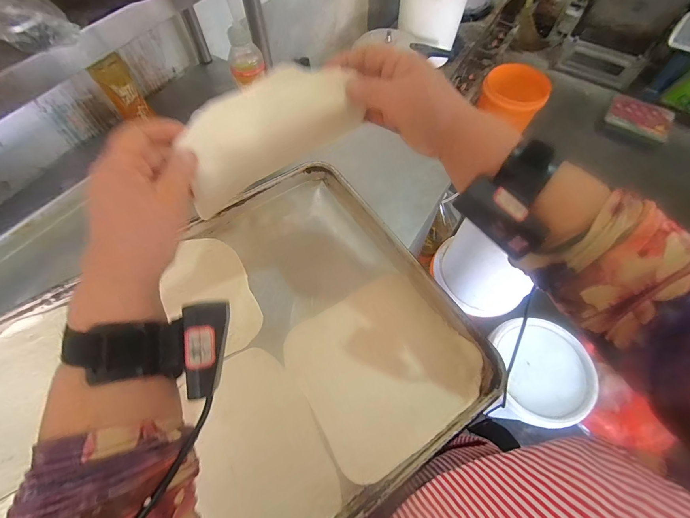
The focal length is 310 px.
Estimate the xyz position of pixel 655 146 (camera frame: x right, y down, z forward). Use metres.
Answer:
(1.809, -0.657, 1.814)

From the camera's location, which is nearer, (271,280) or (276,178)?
(271,280)

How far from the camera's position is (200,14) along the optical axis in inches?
34.25

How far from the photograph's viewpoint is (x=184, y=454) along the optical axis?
0.214 meters

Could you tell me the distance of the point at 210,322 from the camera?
9.20 inches

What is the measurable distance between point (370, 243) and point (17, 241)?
1.757 ft

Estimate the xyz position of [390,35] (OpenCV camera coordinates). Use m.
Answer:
(0.182, -0.893, 1.246)

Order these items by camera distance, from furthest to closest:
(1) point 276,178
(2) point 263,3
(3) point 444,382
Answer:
(2) point 263,3 > (1) point 276,178 > (3) point 444,382

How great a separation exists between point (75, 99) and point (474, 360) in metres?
0.996

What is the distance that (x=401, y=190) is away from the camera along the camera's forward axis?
66.4 cm

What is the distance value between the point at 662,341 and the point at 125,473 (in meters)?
0.351

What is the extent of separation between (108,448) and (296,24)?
1408 millimetres

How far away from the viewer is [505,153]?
24.6 centimetres

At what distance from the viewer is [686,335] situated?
7.92 inches

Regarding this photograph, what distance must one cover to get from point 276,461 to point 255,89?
1.192 ft

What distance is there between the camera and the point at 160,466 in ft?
0.640

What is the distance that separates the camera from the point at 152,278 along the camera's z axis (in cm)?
21.4

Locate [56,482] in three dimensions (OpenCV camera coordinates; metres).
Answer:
(-0.154, 0.119, 0.166)

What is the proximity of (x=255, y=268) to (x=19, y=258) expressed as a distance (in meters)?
0.377

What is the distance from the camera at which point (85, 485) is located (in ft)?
0.547

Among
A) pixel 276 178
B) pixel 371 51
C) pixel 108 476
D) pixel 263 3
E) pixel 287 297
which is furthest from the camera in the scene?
pixel 263 3

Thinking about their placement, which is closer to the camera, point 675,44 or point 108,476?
point 108,476

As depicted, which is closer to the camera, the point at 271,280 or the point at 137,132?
the point at 137,132
